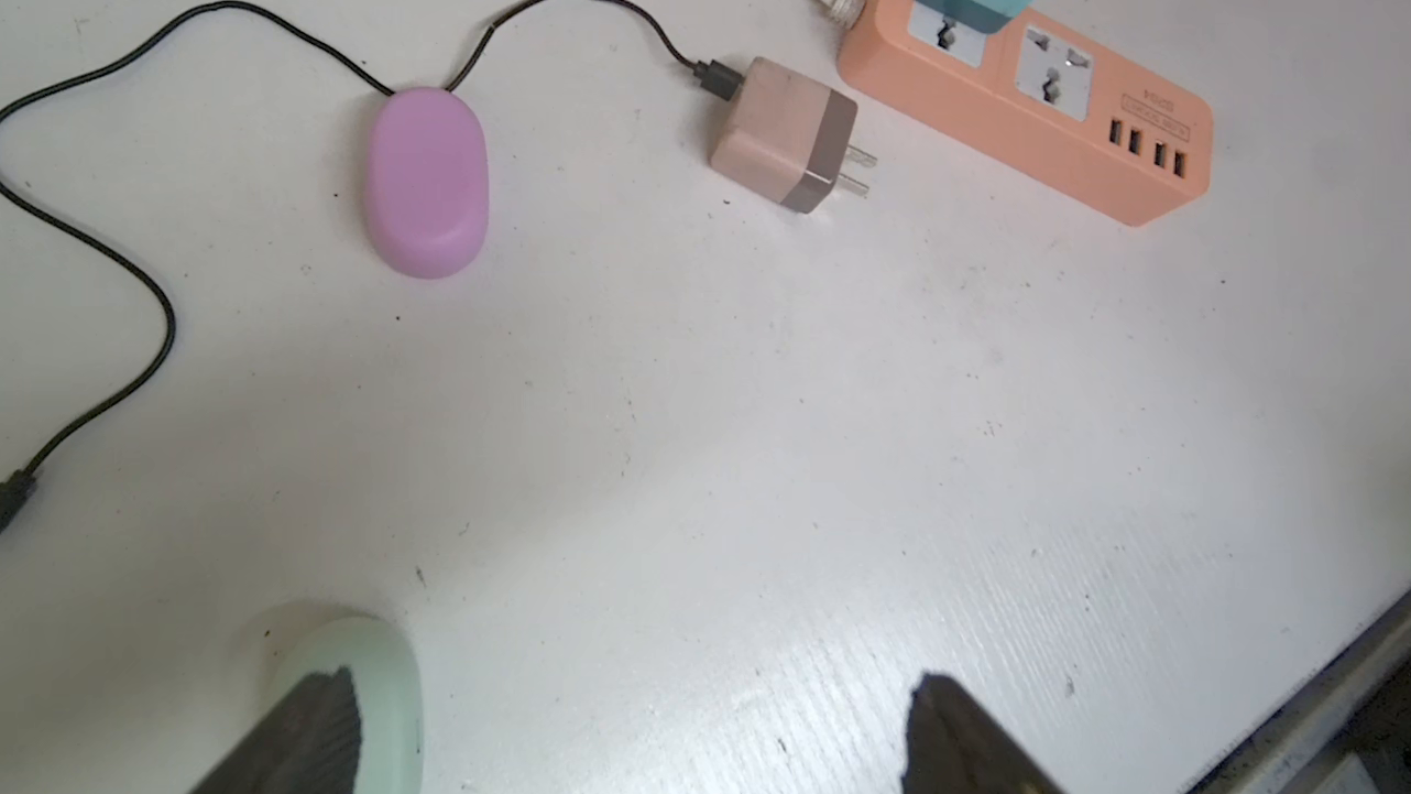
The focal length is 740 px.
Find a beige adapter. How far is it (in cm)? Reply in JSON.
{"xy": [784, 133], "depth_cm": 27.3}
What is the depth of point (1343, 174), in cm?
36.9
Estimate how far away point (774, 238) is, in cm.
28.9
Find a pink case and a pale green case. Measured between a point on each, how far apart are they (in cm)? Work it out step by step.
Pink case: pixel (426, 194), depth ≈ 23.6 cm
Pale green case: pixel (384, 736), depth ≈ 21.7 cm
Difference across the image ≈ 15.2 cm
Depth difference = 23.6 - 21.7 = 1.9 cm
Total distance = √(difference across the image² + depth difference²) = √(15.2² + 1.9²) = 15.3 cm
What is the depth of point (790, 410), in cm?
27.2
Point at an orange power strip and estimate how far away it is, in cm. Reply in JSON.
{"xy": [1053, 128], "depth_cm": 29.6}
